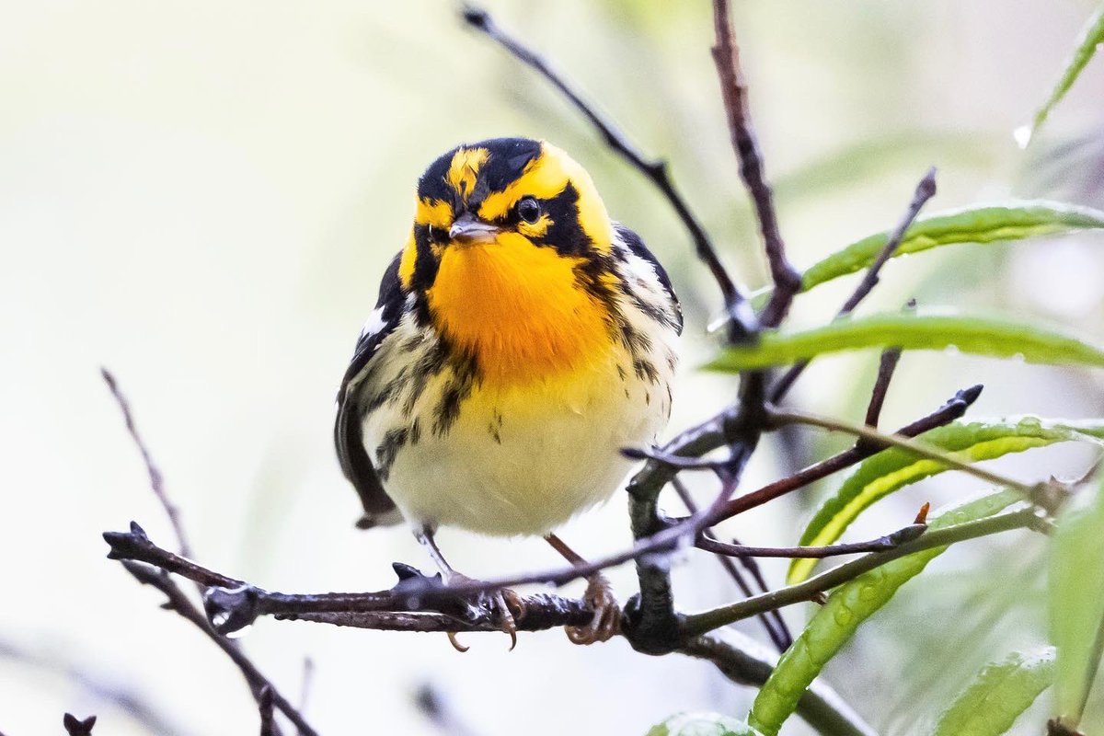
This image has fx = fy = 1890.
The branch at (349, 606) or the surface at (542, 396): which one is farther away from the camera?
The surface at (542, 396).
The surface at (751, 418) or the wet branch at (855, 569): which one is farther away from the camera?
The wet branch at (855, 569).
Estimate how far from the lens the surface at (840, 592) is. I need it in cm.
26.9 cm.
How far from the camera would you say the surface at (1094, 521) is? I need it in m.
0.218 m.
